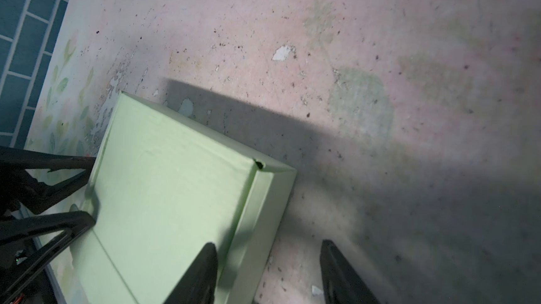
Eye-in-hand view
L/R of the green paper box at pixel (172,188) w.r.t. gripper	Left
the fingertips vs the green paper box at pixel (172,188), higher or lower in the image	Lower
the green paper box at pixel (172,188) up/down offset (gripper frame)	Up by 0.2 in
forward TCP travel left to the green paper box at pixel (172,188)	1.3 in
